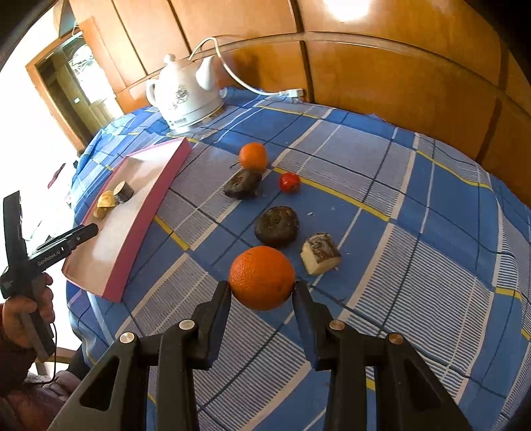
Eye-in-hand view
viewer distance to the small red fruit seen at <290, 181> - 23 centimeters
